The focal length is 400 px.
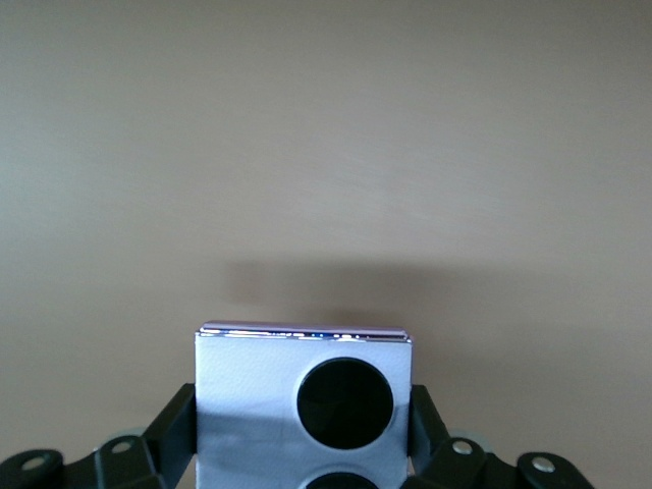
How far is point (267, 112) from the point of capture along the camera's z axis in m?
0.262

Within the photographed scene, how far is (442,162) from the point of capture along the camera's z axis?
249mm

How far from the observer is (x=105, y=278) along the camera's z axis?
0.933 ft

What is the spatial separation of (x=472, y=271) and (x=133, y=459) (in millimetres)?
208

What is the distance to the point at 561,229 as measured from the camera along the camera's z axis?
24.1 cm

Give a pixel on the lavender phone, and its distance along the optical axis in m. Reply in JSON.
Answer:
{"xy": [304, 402], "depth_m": 0.128}

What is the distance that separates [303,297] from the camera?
0.870 ft

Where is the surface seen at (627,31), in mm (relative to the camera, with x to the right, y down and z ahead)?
(175, -128, 231)

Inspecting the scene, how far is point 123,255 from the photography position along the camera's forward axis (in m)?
0.281

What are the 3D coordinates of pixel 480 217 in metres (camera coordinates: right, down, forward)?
(0.095, -0.020, 0.247)

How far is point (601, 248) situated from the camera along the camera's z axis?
23.9 cm

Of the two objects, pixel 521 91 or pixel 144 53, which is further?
pixel 144 53

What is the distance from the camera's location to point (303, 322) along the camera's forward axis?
266mm

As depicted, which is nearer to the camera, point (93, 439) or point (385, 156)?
point (385, 156)

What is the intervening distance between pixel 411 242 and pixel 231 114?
0.147m

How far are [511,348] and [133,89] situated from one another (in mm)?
308

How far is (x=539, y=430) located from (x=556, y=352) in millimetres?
51

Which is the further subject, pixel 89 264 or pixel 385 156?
pixel 89 264
